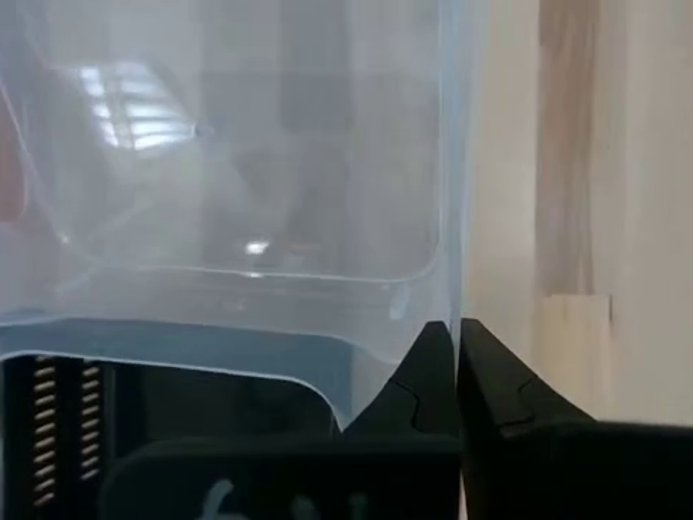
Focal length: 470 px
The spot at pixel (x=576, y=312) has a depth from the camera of 22.6 cm.
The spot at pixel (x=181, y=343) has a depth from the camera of 24.4 cm.
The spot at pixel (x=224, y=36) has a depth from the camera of 25.2 cm.
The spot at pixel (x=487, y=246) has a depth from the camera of 23.4 cm.
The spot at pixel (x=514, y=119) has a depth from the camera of 23.0 cm.
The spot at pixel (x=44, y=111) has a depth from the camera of 27.4 cm.
